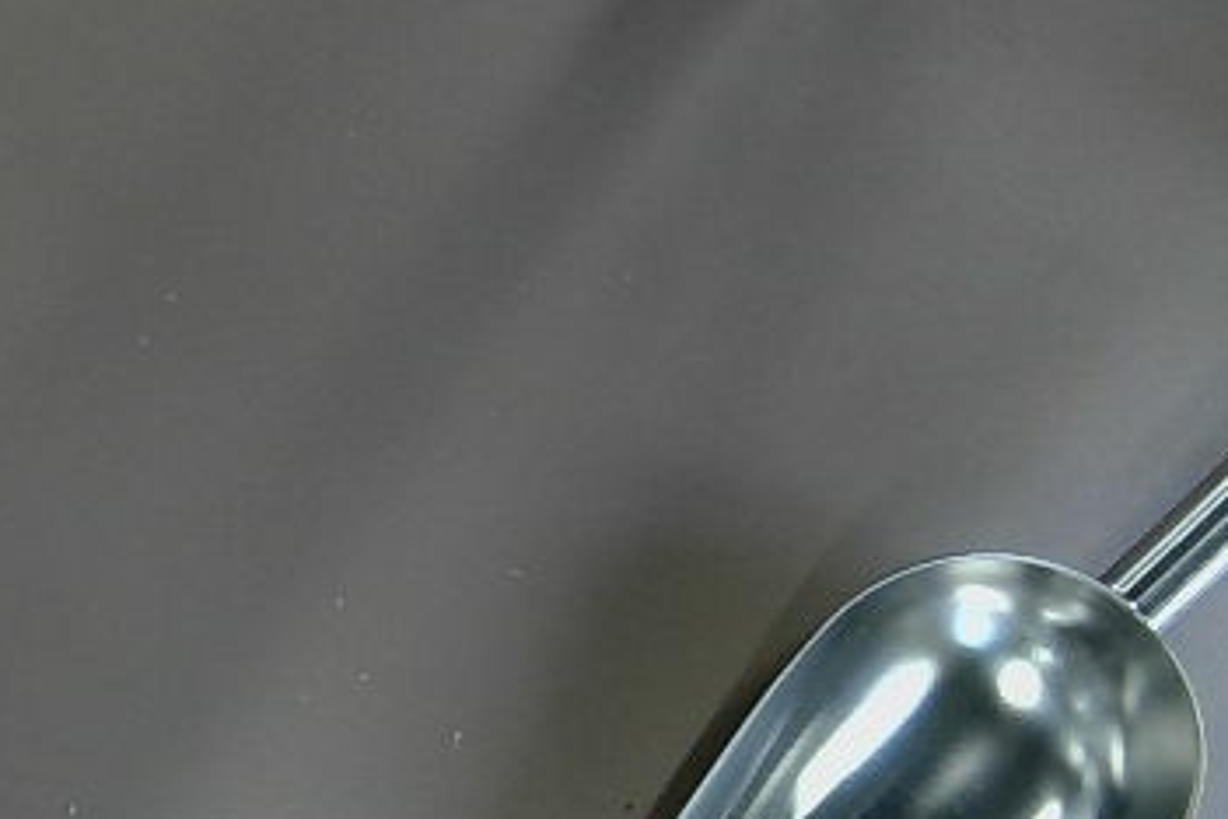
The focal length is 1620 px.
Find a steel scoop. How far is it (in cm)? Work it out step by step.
Location: (956, 785)
Edges: (939, 561), (1191, 814)
Size in pixels = √((1191 - 939)² + (814 - 561)²) = 357 px
True size ≈ 8.1 cm
Distance = focal length × true size / size in pixels = 1620 × 8.1 / 357 = 36.8 cm
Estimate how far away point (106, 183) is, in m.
0.39
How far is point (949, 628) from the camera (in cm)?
37.4
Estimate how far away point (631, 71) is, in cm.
39.8
